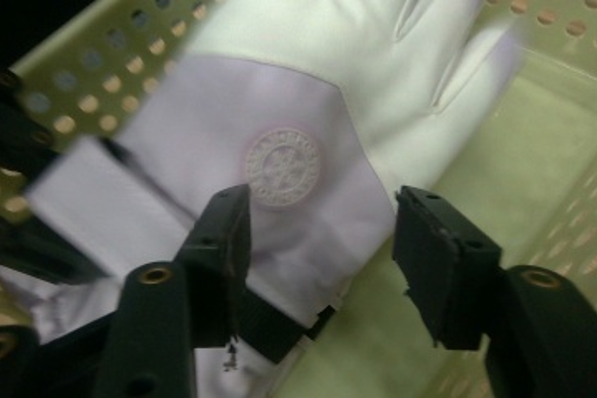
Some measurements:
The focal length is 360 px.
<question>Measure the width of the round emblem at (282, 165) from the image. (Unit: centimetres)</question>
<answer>2.3</answer>
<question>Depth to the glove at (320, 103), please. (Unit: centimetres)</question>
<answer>11.7</answer>
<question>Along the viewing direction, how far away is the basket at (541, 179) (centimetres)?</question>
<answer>17.3</answer>
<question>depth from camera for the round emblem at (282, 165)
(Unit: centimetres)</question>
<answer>11.3</answer>
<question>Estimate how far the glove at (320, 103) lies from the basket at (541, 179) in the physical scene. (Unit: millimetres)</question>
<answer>126</answer>
